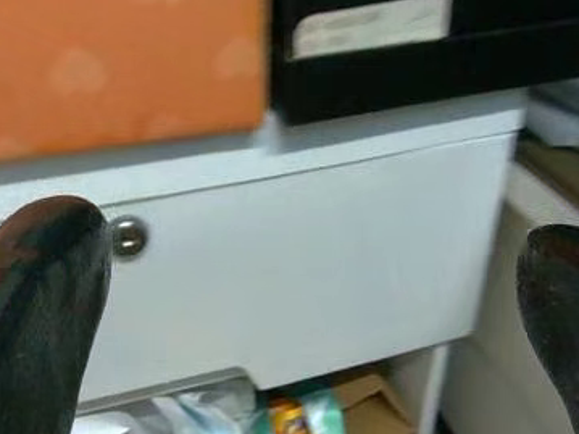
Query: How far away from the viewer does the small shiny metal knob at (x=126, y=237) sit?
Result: ~31.7 cm
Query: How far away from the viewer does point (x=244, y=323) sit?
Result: ~37.5 cm
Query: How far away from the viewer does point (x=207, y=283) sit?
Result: ~35.0 cm
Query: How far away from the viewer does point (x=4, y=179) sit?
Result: ~28.0 cm
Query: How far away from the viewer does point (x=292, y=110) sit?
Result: ~29.9 cm
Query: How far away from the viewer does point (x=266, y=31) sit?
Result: ~28.1 cm
